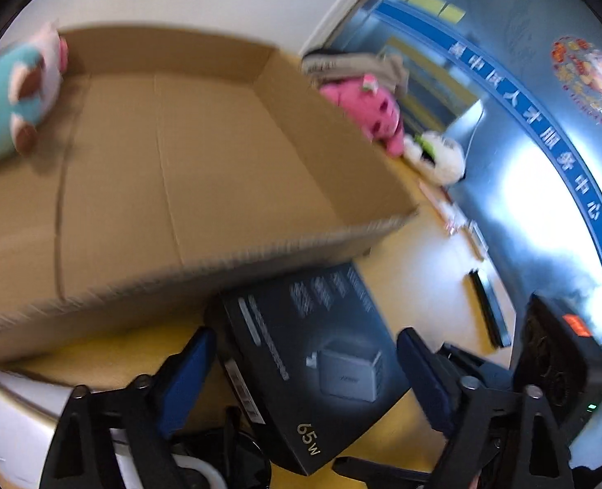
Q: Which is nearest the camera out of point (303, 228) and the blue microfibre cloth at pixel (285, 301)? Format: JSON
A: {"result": null}
